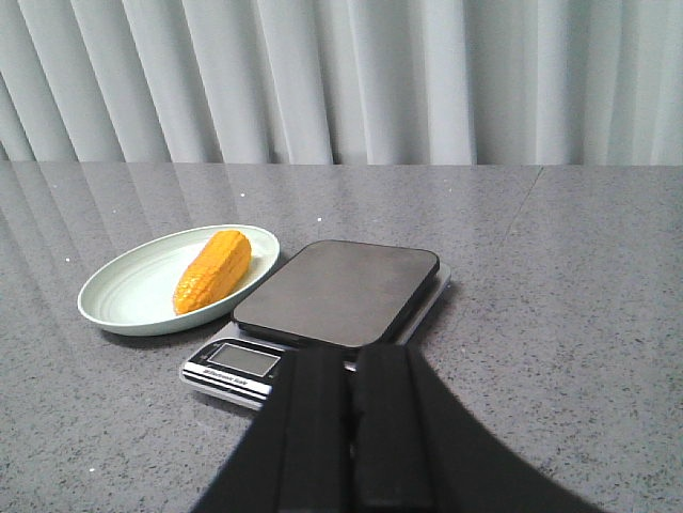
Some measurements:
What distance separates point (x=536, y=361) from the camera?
Close to 0.370 metres.
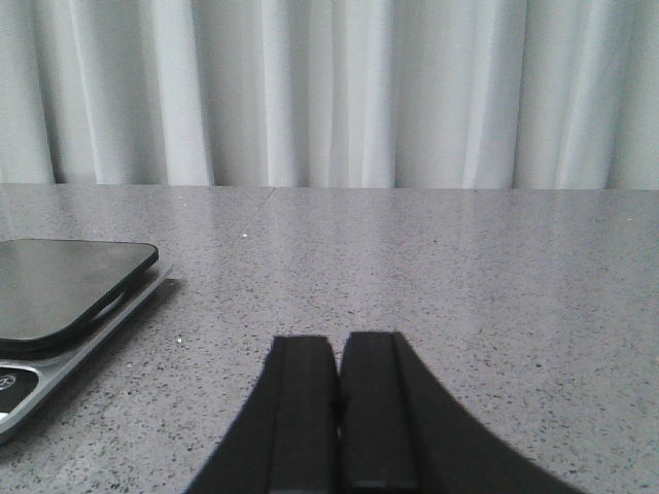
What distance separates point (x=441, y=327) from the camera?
Close to 0.350 metres.
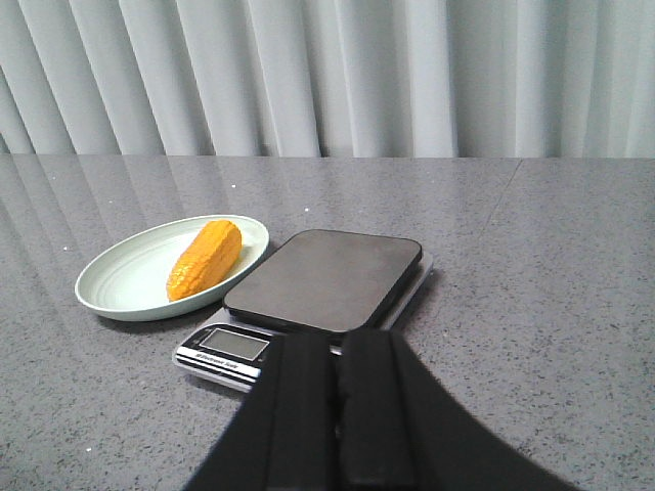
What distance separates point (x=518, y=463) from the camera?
Close to 0.064 metres.
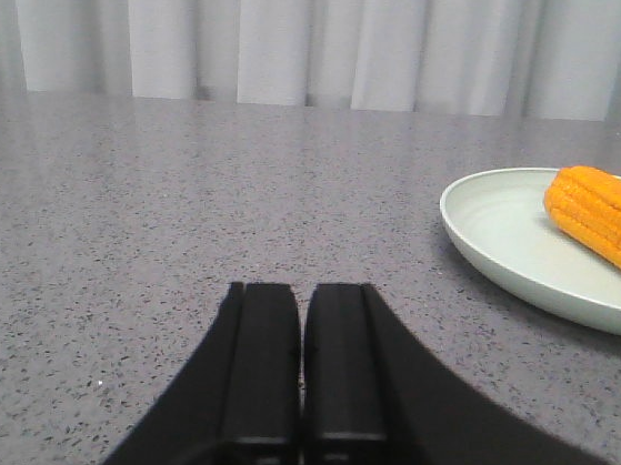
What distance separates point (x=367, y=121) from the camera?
Close to 0.632 metres.
